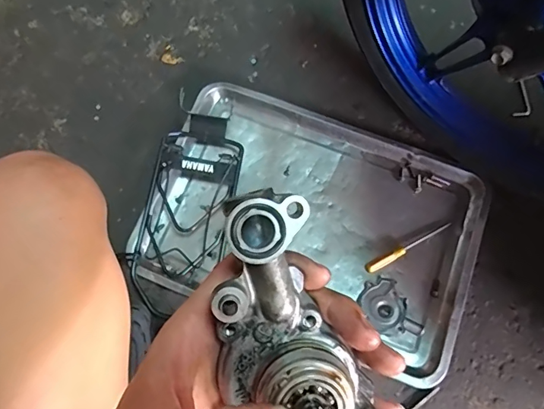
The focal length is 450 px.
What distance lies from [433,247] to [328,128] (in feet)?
0.825

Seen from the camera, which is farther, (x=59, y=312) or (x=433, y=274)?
(x=433, y=274)

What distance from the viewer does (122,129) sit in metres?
0.767

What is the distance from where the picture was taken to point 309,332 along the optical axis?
20.2cm

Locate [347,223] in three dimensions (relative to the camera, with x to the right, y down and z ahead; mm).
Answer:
(119, 29, 707)

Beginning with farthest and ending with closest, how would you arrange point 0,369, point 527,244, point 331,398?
1. point 527,244
2. point 0,369
3. point 331,398

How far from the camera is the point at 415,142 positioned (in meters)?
0.747

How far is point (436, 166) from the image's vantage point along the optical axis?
71.0 centimetres

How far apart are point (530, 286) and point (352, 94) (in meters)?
0.405

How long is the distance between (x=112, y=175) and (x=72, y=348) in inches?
18.59

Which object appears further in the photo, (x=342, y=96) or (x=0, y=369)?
(x=342, y=96)

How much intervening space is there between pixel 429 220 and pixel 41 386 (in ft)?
1.888

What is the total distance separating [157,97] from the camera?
78.0cm

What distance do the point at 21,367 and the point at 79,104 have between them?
589mm

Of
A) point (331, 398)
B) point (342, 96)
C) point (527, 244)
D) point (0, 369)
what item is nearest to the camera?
point (331, 398)

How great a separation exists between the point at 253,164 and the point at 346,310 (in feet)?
1.787

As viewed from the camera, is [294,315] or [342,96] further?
[342,96]

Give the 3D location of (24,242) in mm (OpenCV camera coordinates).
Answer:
(-156, 24, 284)

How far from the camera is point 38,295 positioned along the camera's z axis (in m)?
0.290

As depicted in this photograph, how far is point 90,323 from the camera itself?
313mm

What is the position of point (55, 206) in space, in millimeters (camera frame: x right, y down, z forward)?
(-141, 1, 294)

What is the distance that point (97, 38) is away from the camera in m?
0.815

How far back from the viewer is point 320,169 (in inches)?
28.68
